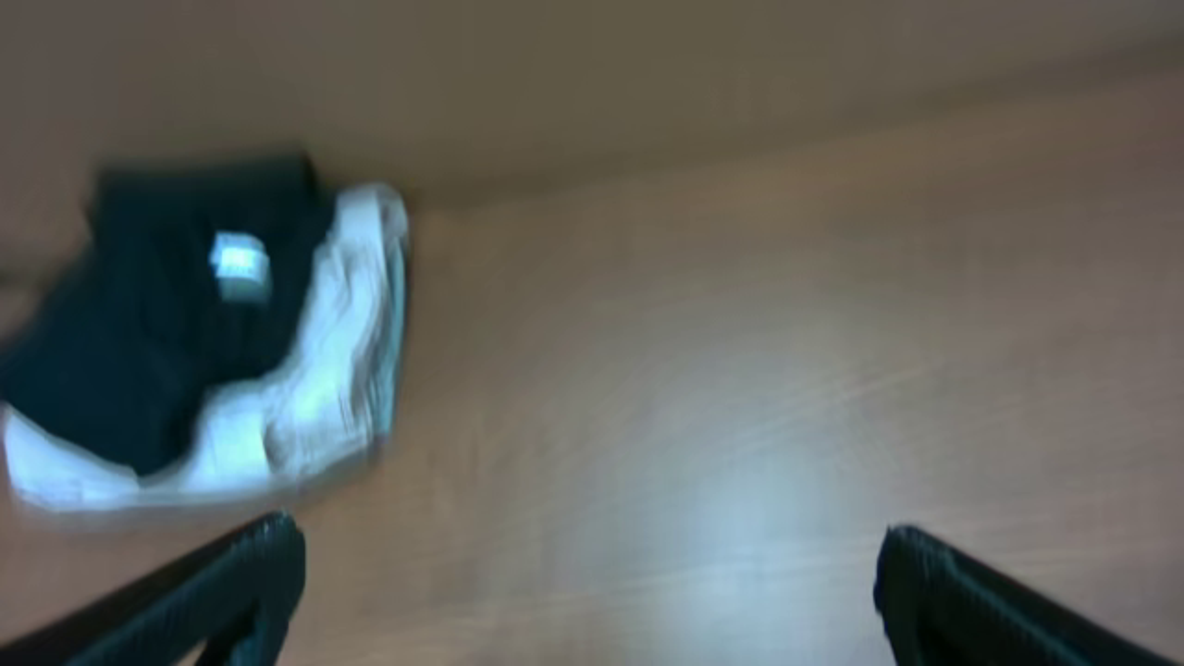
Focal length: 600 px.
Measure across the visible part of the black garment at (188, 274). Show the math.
Physical size: about 24.5 cm
Edge pixels: (91, 451), (249, 164)
Size in the image = sqrt((249 - 91)^2 + (451 - 164)^2) = 328 px
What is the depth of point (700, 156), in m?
0.595
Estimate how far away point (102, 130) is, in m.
0.460
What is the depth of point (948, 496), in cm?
43.2
